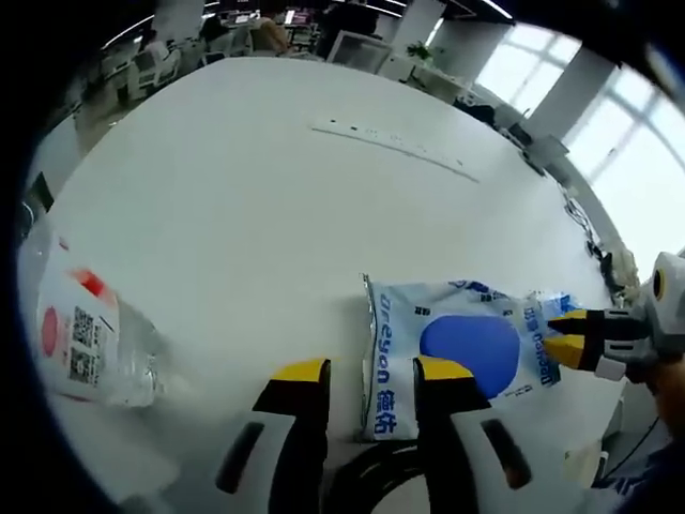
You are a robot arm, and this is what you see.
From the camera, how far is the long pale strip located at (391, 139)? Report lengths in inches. 12.3in
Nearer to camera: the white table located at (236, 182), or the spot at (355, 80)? the white table located at (236, 182)
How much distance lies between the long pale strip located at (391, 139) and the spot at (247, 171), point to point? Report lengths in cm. 22.4cm
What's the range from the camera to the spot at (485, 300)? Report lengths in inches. 7.6in
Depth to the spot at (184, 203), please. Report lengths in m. 0.150m
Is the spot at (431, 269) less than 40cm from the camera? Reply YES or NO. YES
